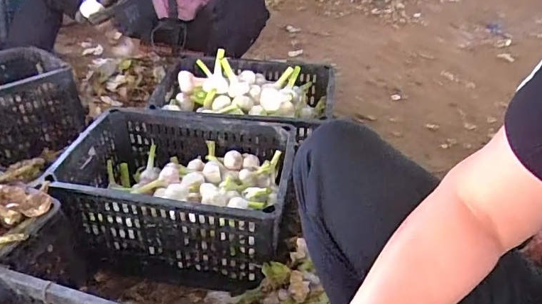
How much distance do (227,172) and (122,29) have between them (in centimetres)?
65.6

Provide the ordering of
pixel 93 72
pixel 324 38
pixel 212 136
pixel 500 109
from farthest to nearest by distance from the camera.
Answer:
pixel 324 38 > pixel 500 109 > pixel 93 72 > pixel 212 136

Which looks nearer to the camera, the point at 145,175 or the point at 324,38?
the point at 145,175

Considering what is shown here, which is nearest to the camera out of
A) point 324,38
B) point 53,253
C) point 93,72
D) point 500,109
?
point 53,253

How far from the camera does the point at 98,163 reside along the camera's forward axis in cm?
94.7

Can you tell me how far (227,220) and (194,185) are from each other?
158 millimetres

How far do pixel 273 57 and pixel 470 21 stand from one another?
4.188ft

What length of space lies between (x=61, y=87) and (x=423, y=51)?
63.77 inches

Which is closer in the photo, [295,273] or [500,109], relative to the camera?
[295,273]

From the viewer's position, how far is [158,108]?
3.381 ft

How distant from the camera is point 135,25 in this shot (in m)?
1.32

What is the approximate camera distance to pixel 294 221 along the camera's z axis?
101.5cm

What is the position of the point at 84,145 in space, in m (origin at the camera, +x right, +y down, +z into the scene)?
(-0.400, -0.014, 0.911)

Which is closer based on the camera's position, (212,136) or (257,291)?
(257,291)

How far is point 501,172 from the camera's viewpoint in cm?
32.3

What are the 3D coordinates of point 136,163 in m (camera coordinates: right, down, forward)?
(-0.346, 0.028, 1.086)

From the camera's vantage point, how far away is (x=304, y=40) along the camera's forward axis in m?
2.20

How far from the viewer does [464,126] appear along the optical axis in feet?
4.79

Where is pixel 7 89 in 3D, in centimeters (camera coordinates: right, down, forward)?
(-70.2, -16.5, 112.8)

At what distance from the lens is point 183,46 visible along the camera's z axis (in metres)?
1.55

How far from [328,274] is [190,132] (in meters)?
0.64

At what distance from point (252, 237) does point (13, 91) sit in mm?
820

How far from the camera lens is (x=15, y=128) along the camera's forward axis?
1.17 meters
